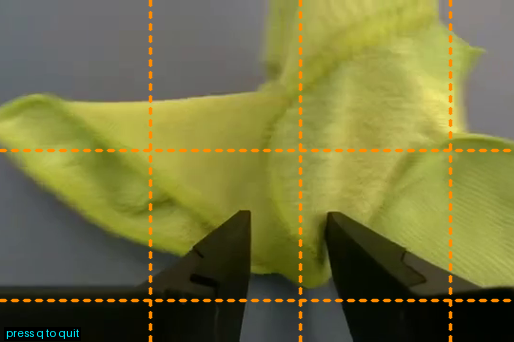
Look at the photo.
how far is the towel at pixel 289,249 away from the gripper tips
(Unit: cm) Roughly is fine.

roughly 1 cm

